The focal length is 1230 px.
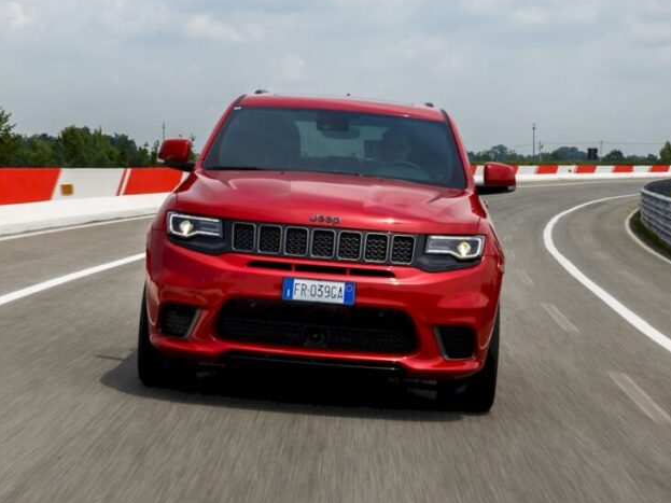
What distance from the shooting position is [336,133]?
25.8 ft

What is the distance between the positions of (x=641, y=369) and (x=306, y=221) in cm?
325

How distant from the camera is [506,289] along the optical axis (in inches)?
531

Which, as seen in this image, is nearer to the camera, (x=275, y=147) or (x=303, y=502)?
(x=303, y=502)

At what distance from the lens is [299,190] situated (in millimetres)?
6620

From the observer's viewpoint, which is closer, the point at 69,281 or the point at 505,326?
the point at 505,326

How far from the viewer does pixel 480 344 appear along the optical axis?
6343mm

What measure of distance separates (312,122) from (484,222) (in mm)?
1694

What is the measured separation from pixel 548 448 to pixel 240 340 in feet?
5.27

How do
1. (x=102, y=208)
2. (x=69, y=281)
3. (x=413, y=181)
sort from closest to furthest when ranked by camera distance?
(x=413, y=181)
(x=69, y=281)
(x=102, y=208)

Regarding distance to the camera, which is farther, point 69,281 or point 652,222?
point 652,222

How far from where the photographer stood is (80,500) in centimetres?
454

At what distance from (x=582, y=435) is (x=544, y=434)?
0.19 metres

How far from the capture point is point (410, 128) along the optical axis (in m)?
7.98

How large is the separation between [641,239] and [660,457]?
1946 cm

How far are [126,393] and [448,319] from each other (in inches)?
72.4

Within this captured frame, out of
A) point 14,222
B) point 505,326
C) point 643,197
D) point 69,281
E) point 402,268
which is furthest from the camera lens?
point 643,197

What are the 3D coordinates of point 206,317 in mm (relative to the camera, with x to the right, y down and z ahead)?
(-652, 331, 6163)

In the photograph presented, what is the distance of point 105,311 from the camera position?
1018cm

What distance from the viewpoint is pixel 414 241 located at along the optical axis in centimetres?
627

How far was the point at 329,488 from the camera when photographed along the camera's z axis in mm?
4889

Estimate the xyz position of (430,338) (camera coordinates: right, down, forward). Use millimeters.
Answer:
(479, 442, 6205)

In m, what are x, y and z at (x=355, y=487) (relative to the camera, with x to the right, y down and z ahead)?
(0.08, 0.95, 4.92)
